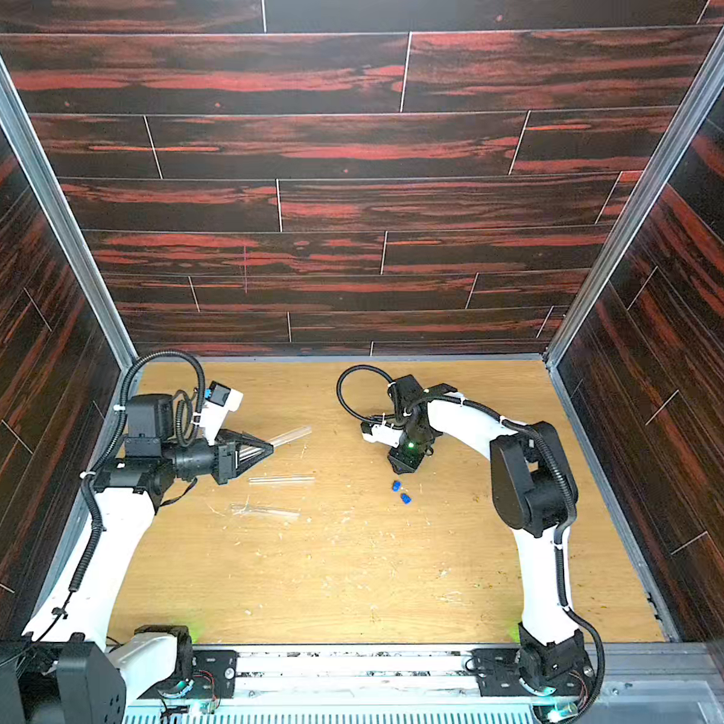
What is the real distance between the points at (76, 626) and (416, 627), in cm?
59.4
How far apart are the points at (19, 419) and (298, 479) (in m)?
0.550
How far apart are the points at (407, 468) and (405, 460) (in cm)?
1.7
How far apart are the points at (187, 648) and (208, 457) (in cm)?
29.7
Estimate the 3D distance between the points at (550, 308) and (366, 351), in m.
0.479
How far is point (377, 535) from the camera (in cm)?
90.6
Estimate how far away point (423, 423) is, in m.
0.777
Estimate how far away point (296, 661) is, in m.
0.779
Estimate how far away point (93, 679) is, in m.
0.393
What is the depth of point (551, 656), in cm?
63.6
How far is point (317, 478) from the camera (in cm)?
98.4
